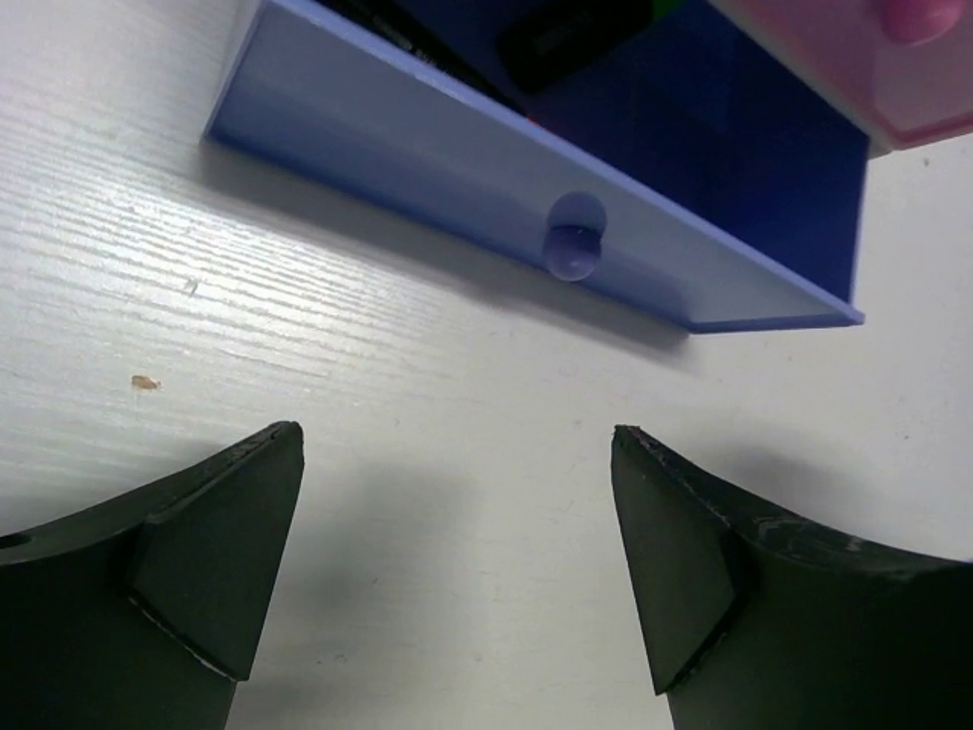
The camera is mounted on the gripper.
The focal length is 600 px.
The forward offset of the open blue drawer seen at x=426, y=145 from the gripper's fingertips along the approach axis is 60 millimeters.
